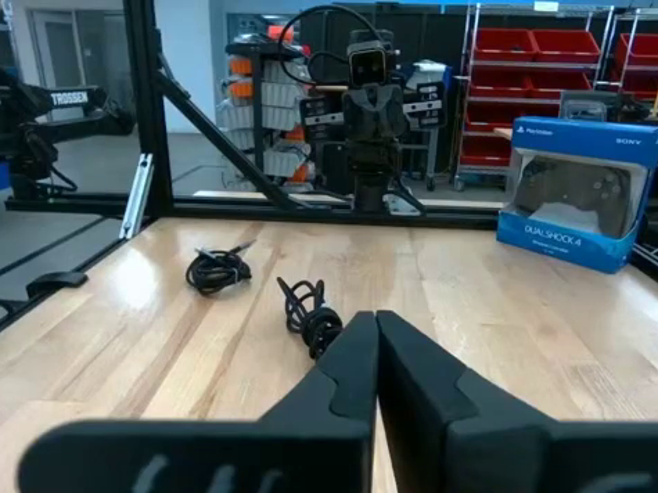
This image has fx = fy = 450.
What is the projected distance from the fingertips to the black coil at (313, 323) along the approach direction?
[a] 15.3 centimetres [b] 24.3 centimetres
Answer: b
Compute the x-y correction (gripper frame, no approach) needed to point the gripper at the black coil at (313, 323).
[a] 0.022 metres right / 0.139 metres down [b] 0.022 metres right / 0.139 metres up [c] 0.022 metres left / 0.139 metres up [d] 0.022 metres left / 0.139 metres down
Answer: d
